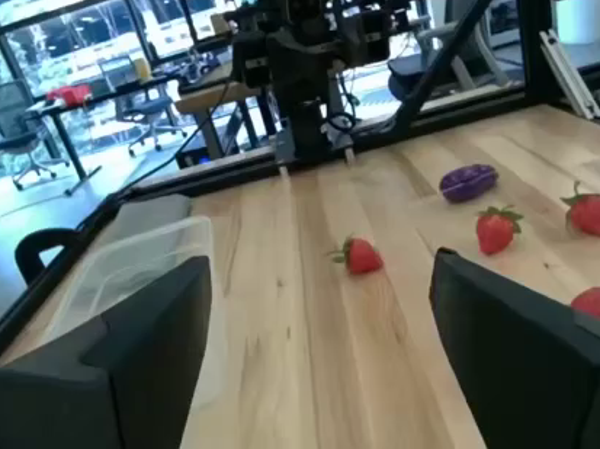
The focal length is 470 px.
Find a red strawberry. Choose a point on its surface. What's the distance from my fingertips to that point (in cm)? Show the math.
Where the fingertips would meet: at (316, 274), depth ≈ 11.0 cm
Red strawberry: at (590, 214), depth ≈ 38.8 cm
Forward = object depth - fingertip depth = 38.8 - 11.0 = 27.8 cm
Right of the fingertips ≈ 25.4 cm
Down from the fingertips ≈ -0.1 cm
Straight-line distance = sqrt(forward^2 + right^2 + down^2) = sqrt(27.8^2 + 25.4^2 + (-0.1)^2) = 37.7 cm
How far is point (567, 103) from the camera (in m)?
0.694
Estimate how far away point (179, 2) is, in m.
3.661
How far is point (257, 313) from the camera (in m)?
0.429
